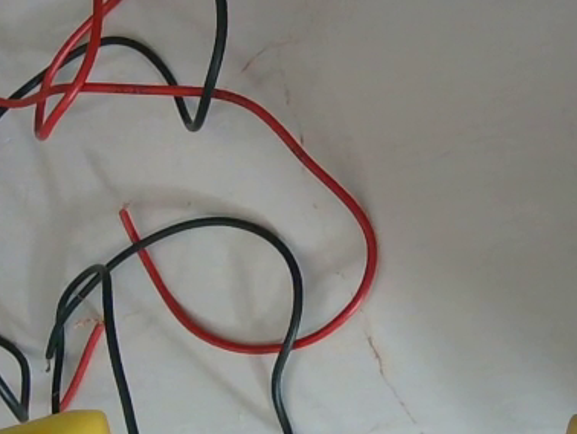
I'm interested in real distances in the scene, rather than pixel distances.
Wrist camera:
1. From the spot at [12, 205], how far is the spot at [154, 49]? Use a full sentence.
In the real scene, the spot at [12, 205] and the spot at [154, 49] are separated by 98 millimetres, point to point.
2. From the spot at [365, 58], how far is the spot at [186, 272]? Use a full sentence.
In the real scene, the spot at [365, 58] and the spot at [186, 272] are separated by 102 millimetres, point to point.
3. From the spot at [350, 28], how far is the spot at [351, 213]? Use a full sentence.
In the real scene, the spot at [350, 28] and the spot at [351, 213] are separated by 61 millimetres, point to point.
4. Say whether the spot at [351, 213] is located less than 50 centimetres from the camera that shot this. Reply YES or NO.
YES.
